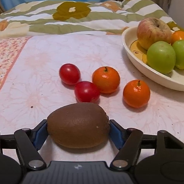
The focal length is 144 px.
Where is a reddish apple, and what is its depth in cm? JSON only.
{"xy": [153, 32], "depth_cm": 21.3}
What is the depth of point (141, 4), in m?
0.884
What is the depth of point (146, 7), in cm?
86.2
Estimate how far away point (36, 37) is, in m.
0.333
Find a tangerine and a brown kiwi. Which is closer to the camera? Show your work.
Tangerine: pixel (181, 36), depth ≈ 22.5 cm
Brown kiwi: pixel (78, 125), depth ≈ 11.7 cm
Comparison: 11.7 < 22.5
Answer: brown kiwi
